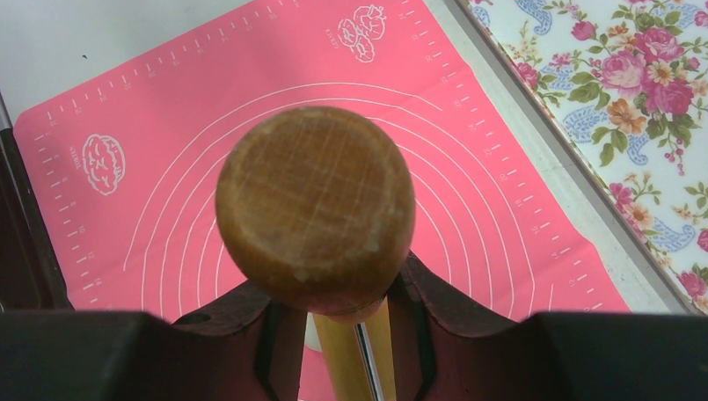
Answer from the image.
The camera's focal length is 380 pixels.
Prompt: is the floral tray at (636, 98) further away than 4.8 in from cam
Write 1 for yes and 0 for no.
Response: 1

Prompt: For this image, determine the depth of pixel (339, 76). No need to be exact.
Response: 27 cm

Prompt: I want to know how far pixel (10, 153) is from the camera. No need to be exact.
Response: 27 cm

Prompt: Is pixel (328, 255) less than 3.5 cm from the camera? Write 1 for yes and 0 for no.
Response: 0

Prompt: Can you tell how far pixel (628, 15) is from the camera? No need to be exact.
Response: 26 cm

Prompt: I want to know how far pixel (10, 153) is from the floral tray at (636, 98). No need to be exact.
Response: 43 cm

